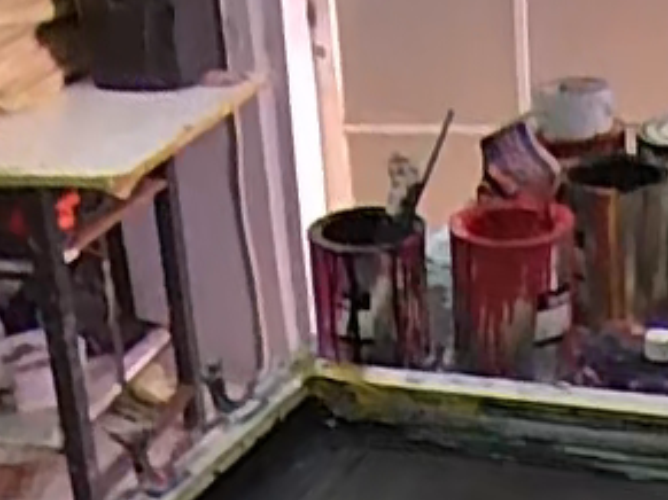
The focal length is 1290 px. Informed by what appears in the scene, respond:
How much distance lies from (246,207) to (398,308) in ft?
5.326

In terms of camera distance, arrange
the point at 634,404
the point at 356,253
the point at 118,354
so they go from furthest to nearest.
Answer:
the point at 118,354 → the point at 356,253 → the point at 634,404

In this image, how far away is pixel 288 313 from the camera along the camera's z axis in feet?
9.290

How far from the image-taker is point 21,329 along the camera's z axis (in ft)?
8.746

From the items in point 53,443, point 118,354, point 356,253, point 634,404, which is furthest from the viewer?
point 118,354

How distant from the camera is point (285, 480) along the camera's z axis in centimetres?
106.4

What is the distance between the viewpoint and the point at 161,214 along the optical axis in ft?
8.425

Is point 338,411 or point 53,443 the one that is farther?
point 53,443

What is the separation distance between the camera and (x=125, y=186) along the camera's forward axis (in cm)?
209.2

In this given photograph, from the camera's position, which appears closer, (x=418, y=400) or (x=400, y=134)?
(x=418, y=400)

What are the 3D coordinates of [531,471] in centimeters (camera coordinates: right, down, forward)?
(15.5, 17.4, 100.4)

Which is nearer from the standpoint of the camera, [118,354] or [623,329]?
[623,329]

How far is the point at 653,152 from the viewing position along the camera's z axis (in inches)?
52.46

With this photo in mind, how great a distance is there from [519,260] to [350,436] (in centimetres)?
21.8

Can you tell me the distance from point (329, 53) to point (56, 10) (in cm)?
67.9

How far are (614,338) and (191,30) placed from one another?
1.512 metres

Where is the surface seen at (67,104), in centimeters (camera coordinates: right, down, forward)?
(-52.2, -28.5, 255.6)

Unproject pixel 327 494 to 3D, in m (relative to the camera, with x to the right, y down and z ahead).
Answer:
(-0.005, 0.198, 1.036)

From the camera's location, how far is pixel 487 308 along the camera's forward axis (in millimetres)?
1168

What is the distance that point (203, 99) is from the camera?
104.27 inches

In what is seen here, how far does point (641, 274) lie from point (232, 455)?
1.563 feet

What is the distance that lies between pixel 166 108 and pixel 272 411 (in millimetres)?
1599

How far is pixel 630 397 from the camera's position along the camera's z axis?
1027mm
